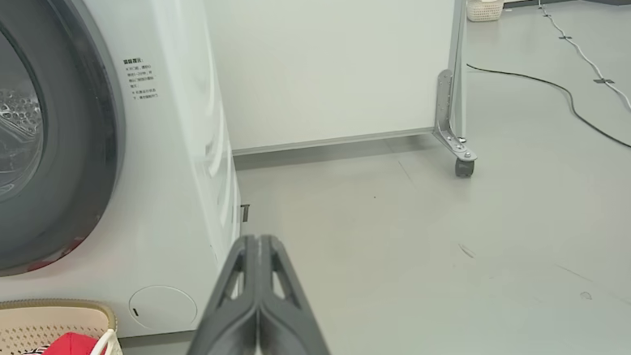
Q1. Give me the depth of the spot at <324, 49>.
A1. 1.090 meters

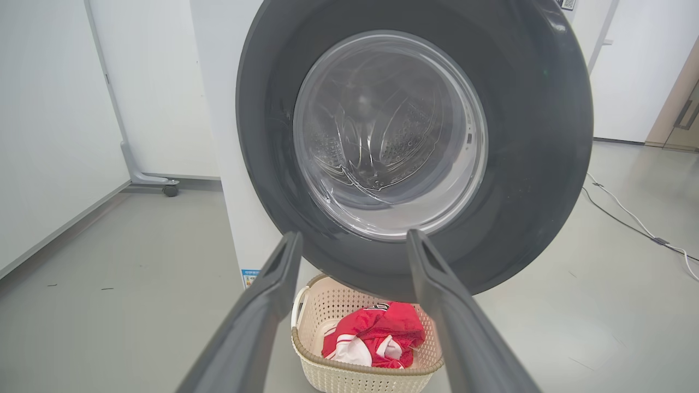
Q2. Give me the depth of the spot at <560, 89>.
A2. 0.249 meters

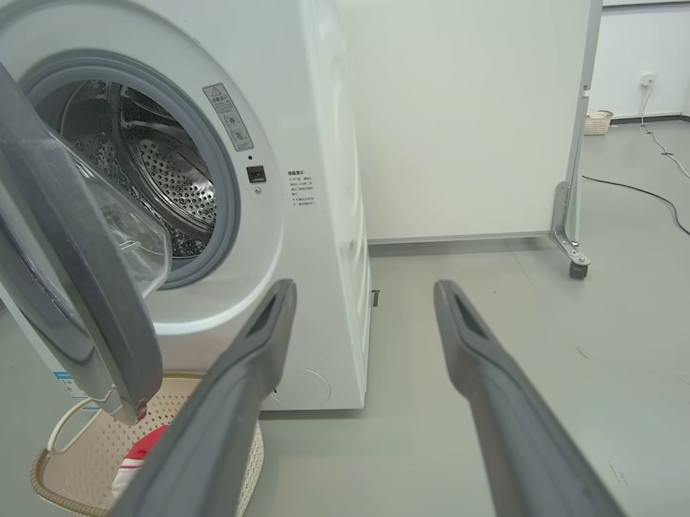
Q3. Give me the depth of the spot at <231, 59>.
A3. 0.398 meters

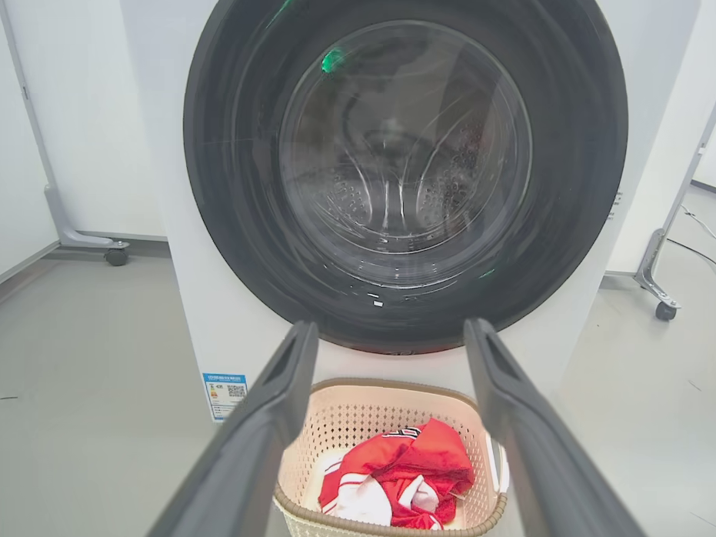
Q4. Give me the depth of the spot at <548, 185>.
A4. 0.412 meters

